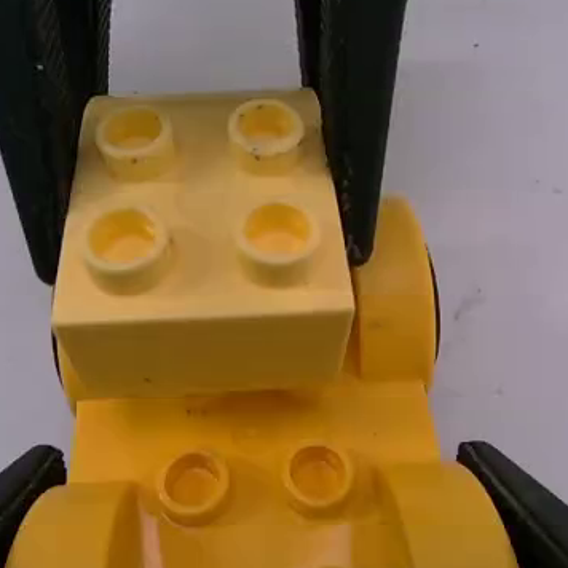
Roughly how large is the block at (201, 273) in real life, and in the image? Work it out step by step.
Actual span ≈ 4.0 cm
Opposite edges: (195, 95), (206, 394)
Span in the image = sqrt((206 - 195)^2 + (394 - 95)^2) = 299 px
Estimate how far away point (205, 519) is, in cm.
8.3
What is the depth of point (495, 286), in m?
0.130
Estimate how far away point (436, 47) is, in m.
0.185
